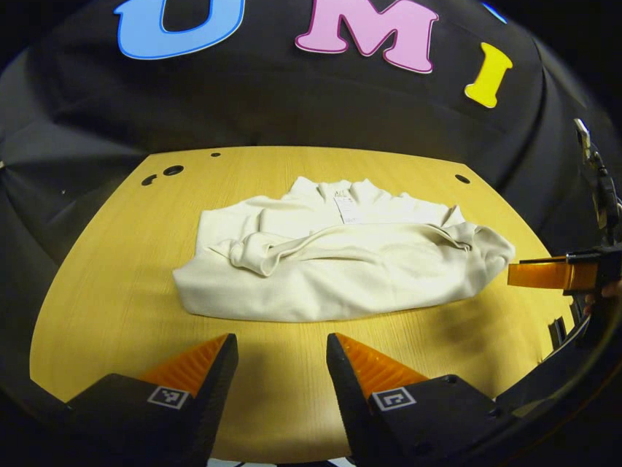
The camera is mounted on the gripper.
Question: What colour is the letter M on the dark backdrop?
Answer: The letter M is pink.

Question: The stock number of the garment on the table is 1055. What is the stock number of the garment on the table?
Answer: The garment's stock number is 1055.

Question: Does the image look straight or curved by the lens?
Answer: Curved, with wide-angle distortion and dark corners

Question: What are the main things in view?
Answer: Folded garment, table, cut-out letters, dark cloth backdrop, gripper fingers

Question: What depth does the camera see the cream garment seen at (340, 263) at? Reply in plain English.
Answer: I'd say 28.2 cm.

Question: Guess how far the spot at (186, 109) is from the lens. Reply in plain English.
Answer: Maybe 45.5 cm.

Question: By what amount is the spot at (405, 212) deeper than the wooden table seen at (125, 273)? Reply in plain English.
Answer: It's 17.5 cm deeper.

